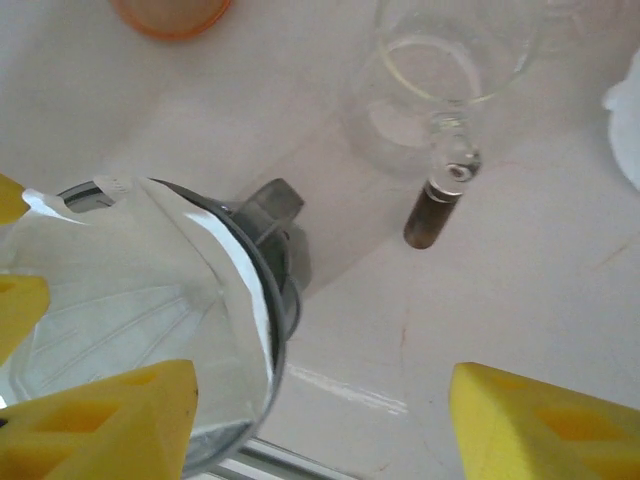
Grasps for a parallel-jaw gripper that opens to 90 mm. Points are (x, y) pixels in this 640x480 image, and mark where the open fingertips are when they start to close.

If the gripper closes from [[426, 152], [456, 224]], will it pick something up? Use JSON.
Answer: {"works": false, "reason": "finger_hits_object"}

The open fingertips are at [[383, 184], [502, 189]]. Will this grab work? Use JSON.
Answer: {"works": true}

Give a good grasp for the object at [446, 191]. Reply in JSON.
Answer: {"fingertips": [[403, 184], [480, 192]]}

